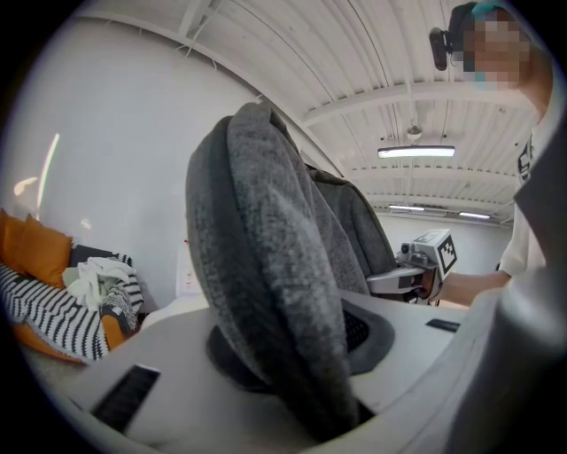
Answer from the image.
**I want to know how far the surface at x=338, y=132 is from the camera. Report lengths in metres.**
1.92

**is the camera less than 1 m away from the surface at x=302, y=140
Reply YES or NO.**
NO

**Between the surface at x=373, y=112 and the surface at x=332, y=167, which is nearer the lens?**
surface at x=373, y=112

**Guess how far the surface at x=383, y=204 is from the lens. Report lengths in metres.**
4.34

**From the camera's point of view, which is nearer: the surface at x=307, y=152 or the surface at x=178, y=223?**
surface at x=178, y=223

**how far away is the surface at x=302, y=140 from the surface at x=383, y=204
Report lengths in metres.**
4.06

